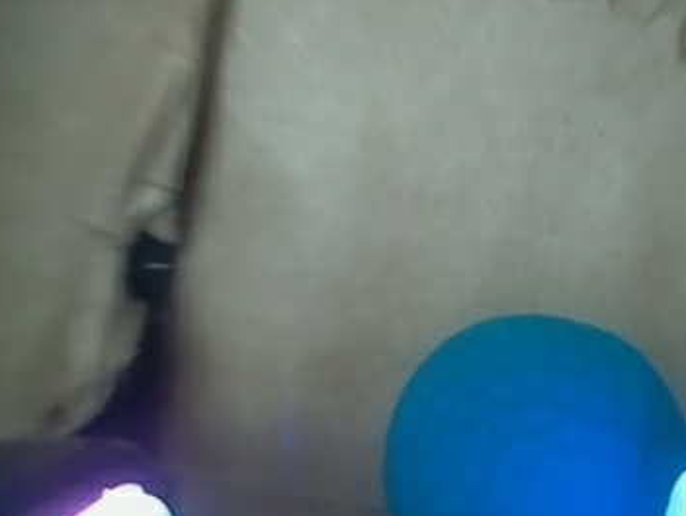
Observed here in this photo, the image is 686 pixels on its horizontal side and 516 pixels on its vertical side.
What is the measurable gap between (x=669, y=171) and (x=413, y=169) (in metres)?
0.041

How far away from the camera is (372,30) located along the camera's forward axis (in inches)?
4.10

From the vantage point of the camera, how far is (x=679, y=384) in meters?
0.100

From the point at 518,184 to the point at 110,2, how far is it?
0.245ft

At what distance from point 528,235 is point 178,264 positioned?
59mm

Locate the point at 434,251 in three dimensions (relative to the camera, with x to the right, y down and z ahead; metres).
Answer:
(0.015, -0.001, 0.105)

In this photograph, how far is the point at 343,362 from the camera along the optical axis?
108mm

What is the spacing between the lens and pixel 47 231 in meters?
0.112

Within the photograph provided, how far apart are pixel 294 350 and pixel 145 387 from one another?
0.090ft

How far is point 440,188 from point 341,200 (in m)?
0.016

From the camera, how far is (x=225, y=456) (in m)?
0.112

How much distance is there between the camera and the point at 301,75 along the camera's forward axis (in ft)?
0.349

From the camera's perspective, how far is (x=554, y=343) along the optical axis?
85 mm

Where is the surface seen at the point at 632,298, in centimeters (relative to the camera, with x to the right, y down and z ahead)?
(4.6, 0.6, 10.0)

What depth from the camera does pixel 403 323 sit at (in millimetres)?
106

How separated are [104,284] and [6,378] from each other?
1.39 inches

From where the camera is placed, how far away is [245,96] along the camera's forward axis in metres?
0.108

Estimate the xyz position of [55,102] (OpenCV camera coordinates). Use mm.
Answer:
(-49, -26, 111)
